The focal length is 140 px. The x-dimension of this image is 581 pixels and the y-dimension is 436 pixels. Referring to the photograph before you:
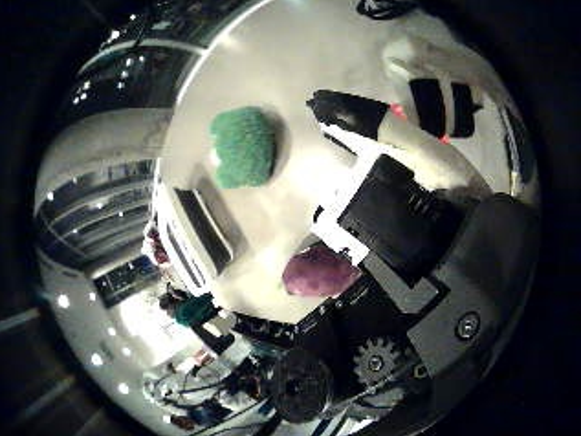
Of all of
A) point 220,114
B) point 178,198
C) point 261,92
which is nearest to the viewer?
point 220,114

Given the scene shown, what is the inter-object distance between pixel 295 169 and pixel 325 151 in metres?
0.059

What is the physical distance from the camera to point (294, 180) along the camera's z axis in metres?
0.238

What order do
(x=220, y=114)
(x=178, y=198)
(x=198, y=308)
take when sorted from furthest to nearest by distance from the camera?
(x=198, y=308)
(x=178, y=198)
(x=220, y=114)

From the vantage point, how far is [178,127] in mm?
383

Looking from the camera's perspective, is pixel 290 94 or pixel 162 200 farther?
pixel 162 200

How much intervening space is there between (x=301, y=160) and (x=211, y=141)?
0.273 metres

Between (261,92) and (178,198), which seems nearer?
(261,92)

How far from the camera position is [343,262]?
176 mm

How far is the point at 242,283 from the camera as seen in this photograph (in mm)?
429

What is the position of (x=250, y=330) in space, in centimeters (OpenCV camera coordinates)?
(-18.9, 54.3, 53.1)

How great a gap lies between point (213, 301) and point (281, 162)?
249.1 centimetres

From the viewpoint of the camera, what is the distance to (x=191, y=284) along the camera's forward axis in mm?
463

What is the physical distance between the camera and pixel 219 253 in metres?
0.320

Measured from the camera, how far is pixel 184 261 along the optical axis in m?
0.491

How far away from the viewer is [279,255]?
0.307 m

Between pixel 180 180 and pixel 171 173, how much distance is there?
13.3cm

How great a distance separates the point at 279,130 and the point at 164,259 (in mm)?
1848

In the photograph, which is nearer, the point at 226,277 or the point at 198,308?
the point at 226,277

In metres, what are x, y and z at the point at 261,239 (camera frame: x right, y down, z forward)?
(-0.069, 0.050, 0.320)

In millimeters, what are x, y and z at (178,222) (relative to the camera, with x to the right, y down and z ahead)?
(-252, 12, 256)

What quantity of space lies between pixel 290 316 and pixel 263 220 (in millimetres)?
300

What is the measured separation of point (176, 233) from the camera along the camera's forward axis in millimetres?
315
